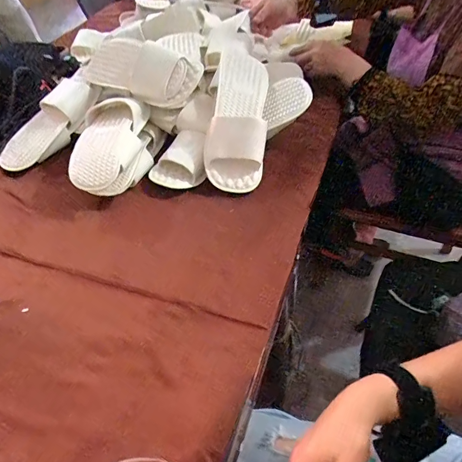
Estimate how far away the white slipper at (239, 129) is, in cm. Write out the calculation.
Edges: (245, 51), (229, 192)
Actual span parallel to the image plane ≈ 25.2 cm
Span in the image = √((245 - 229)² + (192 - 51)²) = 142 px
Focal length ≈ 380 px
Depth = focal length · actual span / span in the image = 380 · 25.2 / 142 = 67.4 cm
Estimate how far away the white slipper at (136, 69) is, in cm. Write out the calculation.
Edges: (94, 53), (195, 89)
Actual span parallel to the image plane ≈ 20.4 cm
Span in the image = √((195 - 94)² + (89 - 53)²) = 107 px
Depth = focal length · actual span / span in the image = 380 · 20.4 / 107 = 72.4 cm
